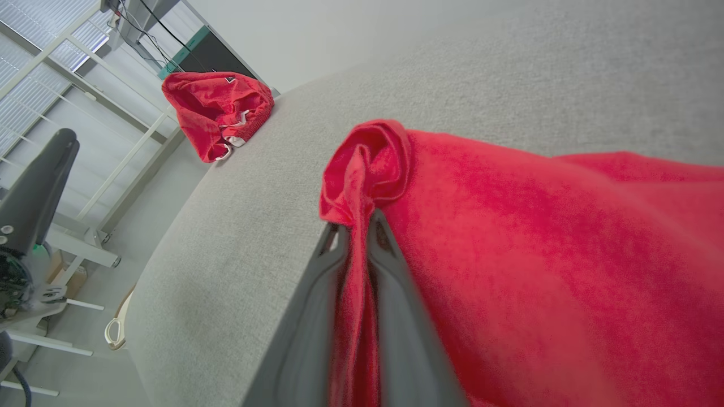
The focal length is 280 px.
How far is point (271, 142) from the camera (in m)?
0.381
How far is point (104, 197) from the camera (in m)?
2.923
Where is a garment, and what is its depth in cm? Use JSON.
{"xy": [222, 100], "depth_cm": 45.2}
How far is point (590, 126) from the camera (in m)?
0.141
